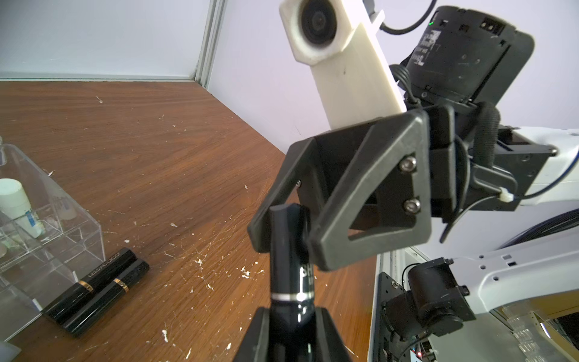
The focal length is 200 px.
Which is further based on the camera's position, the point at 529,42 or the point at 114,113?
the point at 114,113

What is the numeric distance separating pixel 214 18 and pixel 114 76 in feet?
0.956

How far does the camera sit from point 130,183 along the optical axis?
31.4cm

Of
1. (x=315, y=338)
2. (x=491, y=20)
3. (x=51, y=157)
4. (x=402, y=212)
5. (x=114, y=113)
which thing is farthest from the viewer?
(x=114, y=113)

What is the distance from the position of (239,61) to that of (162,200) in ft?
1.501

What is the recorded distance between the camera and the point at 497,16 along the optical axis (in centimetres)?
12.8

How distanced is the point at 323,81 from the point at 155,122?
0.433 metres

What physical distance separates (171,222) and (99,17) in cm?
41.5

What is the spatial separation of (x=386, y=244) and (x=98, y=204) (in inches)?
13.82

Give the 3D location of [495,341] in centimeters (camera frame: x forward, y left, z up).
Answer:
(52.7, -53.9, -35.0)

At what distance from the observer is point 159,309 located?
23.5cm

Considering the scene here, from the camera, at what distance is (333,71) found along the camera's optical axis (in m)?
0.120

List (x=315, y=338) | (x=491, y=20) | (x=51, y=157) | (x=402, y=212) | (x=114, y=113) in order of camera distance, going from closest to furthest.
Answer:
1. (x=315, y=338)
2. (x=402, y=212)
3. (x=491, y=20)
4. (x=51, y=157)
5. (x=114, y=113)

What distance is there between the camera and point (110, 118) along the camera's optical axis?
376mm

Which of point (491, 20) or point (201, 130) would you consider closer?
point (491, 20)

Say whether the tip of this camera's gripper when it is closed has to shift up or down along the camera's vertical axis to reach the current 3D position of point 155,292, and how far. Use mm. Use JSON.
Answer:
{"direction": "down", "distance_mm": 56}

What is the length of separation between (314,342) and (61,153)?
0.413 m

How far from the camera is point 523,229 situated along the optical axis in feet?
1.656

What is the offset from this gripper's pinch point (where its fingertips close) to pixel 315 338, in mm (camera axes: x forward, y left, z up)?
(-15, -10, -2)

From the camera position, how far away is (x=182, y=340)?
0.226 m

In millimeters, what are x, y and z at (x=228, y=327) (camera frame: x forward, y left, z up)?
(256, 77, -154)

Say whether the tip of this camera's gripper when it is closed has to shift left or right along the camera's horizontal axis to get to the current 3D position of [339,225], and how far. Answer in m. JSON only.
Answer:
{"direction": "right", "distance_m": 0.019}

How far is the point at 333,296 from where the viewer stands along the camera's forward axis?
1.200 ft

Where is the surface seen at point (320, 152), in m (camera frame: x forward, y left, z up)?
(0.139, -0.021, 0.028)

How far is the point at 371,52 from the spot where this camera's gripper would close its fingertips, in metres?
0.128

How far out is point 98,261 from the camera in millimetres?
234

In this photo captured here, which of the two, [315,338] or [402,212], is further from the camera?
[402,212]
